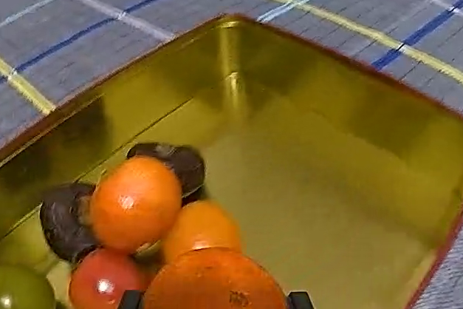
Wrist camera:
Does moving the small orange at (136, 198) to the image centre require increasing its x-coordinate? yes
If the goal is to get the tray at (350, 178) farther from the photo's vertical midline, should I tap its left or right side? left
